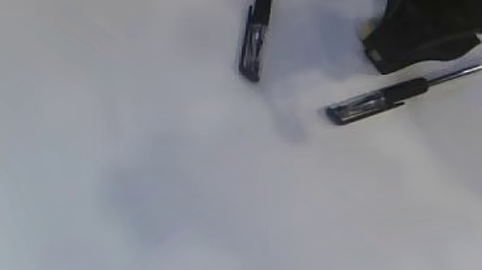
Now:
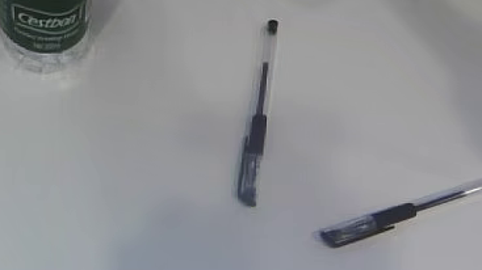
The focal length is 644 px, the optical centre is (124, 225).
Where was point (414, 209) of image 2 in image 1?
[426, 83]
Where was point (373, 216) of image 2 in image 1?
[382, 92]
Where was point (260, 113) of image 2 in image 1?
out of view
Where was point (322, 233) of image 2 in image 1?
[328, 110]
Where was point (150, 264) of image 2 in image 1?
[146, 142]
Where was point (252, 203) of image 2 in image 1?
[255, 78]
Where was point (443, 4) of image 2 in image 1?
out of view
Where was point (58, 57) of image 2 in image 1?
out of view
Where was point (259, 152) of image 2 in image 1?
[264, 22]
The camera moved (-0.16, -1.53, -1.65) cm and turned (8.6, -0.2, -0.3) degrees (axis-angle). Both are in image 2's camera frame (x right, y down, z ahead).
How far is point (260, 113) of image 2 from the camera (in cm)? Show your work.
Match in image 1: out of view, so can't triangulate
Depth by eye ~ 44.0 cm
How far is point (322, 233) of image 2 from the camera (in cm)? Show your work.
Match in image 1: (328, 110)
Lens distortion: small
Corrected for the turn = (328, 110) rotated by (-8.6, 0.2, 0.3) degrees = (328, 209)
Parallax in y = 209 - 233 = -24 px
Pixels from centre = 209 - 225 = -16 px
Depth = (focal length * move down - pixels from centre * move ahead) / parallax = (644 * (-1.53) - (-16) * (-1.65)) / (-24) = (-985.32 - 26.4) / (-24) = -1011.72 / (-24) = 42.2 cm
